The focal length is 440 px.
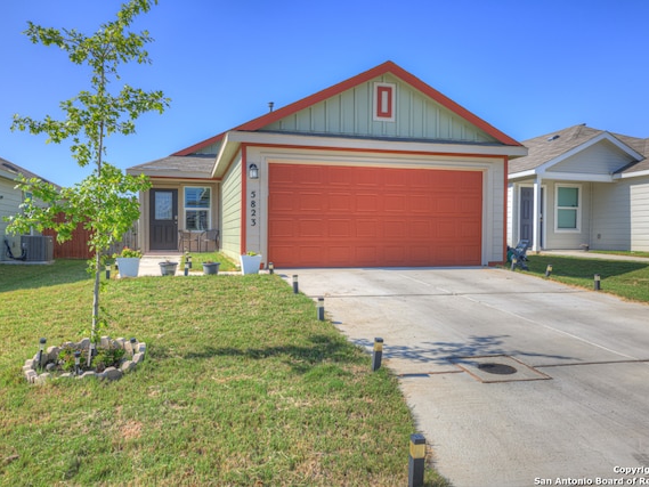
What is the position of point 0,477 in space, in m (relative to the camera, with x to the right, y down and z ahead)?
(-1.86, 1.34, 2.50)

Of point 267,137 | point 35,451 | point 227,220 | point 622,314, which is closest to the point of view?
point 35,451

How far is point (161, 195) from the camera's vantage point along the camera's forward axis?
17069 mm

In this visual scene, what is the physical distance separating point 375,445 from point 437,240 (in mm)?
9322

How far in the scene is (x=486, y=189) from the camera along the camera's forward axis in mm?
11779

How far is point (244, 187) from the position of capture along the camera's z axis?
1036 cm

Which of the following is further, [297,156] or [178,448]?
[297,156]

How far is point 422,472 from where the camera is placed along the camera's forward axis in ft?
7.85

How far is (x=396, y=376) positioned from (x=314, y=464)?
5.25 ft

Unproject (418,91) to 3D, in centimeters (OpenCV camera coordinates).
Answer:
(246, -399, 1144)

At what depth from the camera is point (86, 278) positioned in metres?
9.80

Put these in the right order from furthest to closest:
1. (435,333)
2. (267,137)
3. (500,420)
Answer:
(267,137)
(435,333)
(500,420)

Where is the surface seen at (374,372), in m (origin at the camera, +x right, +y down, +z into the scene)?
(0.47, 1.21, 4.10)

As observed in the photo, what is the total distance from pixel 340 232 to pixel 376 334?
5798mm

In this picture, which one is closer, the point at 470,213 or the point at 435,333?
the point at 435,333

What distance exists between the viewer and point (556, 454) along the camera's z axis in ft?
9.12

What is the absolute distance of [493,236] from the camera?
39.0 ft

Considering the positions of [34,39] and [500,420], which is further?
[34,39]

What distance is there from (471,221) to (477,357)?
7.76m

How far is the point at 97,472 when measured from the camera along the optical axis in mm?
2516

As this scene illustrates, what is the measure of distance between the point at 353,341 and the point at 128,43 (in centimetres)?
399

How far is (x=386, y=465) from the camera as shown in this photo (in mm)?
2606

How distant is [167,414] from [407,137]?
9704mm
